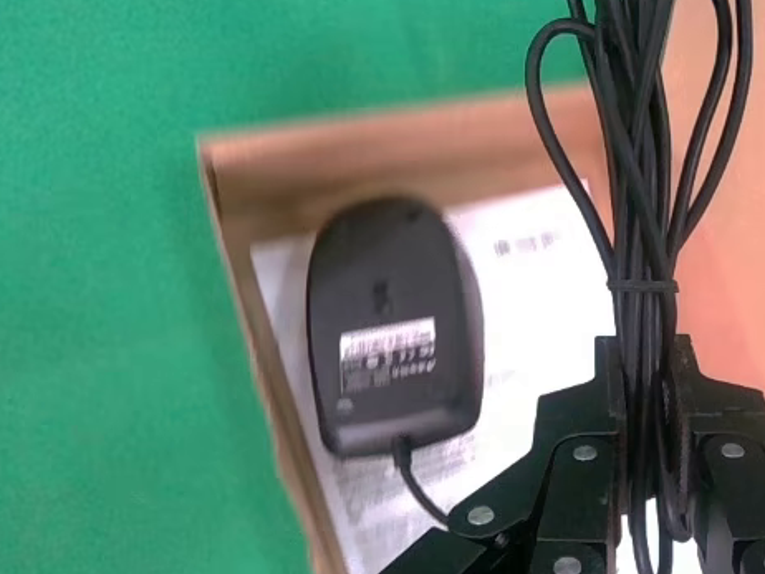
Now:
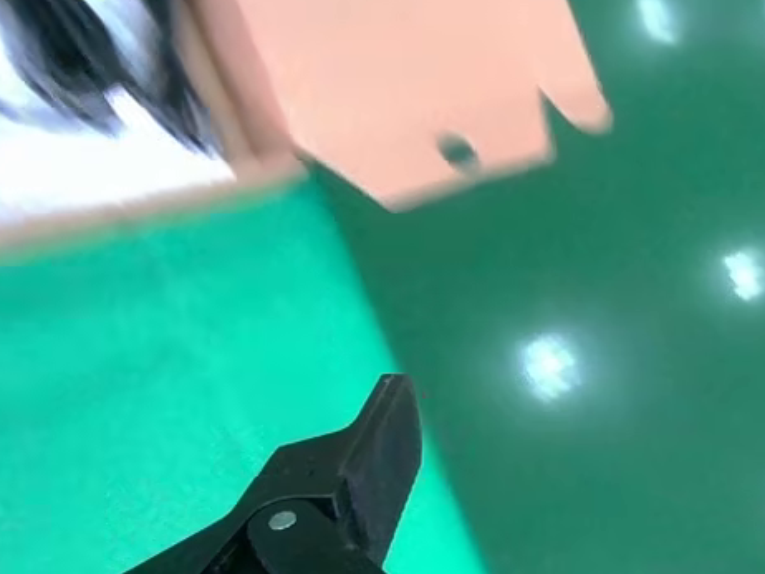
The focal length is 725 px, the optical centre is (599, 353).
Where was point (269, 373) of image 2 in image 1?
out of view
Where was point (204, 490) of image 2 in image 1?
out of view
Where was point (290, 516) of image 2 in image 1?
on the gripper
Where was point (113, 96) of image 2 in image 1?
hidden
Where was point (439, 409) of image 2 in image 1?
out of view
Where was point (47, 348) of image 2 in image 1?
out of view
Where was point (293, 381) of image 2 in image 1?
out of view
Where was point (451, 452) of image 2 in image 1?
out of view
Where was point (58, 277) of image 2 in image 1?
out of view
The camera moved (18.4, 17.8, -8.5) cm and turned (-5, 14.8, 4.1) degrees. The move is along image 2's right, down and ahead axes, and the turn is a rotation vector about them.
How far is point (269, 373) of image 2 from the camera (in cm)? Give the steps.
Match in image 1: out of view, so can't triangulate
Estimated depth ≈ 41.0 cm
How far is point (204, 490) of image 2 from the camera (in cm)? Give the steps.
Match in image 1: out of view, so can't triangulate
Estimated depth ≈ 37.9 cm
